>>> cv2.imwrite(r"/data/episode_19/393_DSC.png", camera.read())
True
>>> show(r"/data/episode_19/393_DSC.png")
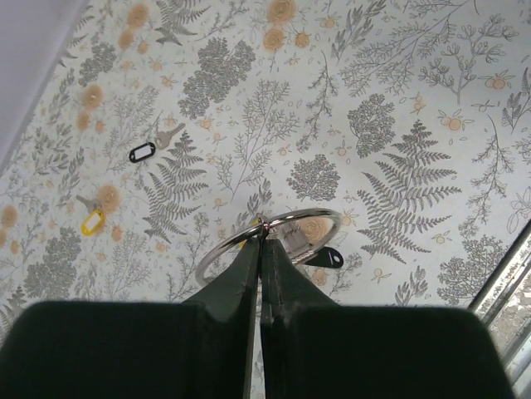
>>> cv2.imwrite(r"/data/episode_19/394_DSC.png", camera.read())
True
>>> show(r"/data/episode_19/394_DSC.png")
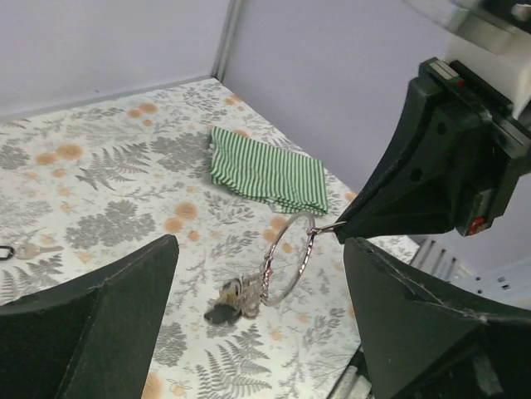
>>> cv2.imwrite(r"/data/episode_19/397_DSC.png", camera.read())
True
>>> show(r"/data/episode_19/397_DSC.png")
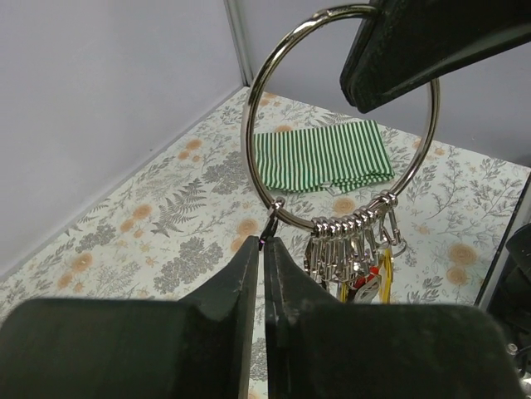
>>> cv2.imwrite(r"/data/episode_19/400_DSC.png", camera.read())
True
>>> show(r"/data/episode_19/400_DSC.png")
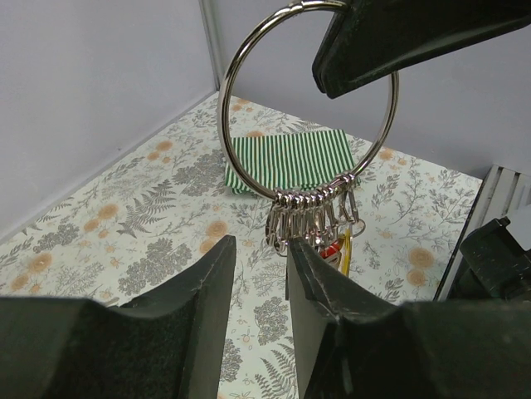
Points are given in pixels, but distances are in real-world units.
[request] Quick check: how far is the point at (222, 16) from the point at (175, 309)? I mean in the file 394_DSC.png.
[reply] about 0.741 meters
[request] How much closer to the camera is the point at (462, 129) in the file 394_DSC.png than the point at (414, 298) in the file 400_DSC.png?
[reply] 0.328 meters
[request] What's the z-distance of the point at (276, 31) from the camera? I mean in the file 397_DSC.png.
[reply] about 0.799 meters
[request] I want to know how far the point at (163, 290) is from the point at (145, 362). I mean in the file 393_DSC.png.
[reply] about 0.447 meters
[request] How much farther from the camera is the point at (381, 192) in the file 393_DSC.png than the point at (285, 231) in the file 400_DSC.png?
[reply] 0.207 meters
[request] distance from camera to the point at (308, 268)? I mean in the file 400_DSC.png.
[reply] about 0.102 meters
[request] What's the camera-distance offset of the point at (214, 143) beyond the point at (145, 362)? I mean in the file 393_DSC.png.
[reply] about 0.407 meters
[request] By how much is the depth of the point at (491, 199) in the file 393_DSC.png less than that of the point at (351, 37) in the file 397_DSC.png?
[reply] 0.357 meters
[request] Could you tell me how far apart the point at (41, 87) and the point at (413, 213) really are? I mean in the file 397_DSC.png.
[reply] about 0.700 meters
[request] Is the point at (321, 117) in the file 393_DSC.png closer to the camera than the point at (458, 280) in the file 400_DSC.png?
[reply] yep
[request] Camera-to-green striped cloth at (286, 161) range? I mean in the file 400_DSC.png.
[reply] about 0.692 meters
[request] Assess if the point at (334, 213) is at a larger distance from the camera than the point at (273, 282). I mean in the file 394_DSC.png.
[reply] yep
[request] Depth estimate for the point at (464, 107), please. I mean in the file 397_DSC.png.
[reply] about 0.640 meters
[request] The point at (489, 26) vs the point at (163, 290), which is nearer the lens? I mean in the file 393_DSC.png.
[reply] the point at (489, 26)
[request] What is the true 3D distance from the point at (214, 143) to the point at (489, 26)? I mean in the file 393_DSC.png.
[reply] about 0.341 meters
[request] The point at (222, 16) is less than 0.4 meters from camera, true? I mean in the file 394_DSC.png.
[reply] nope
